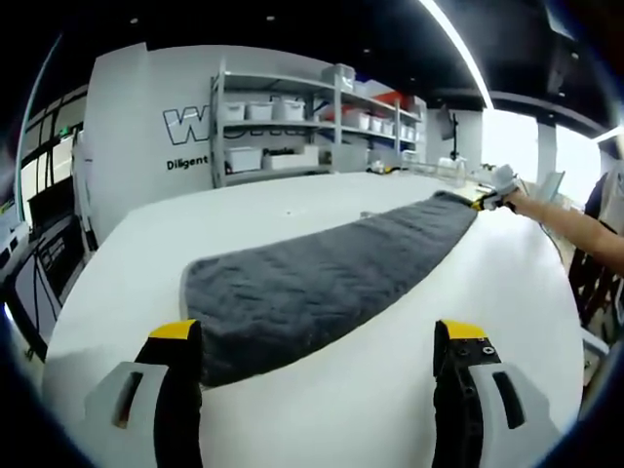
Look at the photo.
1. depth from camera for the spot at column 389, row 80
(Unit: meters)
It's roughly 3.52 m from the lens.
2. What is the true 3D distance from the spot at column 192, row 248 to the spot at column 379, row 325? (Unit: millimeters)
It comes to 305 mm.
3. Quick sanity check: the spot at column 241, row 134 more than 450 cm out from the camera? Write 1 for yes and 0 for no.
0
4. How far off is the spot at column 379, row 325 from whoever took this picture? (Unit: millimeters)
Looks like 160 mm.
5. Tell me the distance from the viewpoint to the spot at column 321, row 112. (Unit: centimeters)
That's 293 cm.
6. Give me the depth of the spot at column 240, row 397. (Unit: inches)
The camera is 4 in from the spot at column 240, row 397.
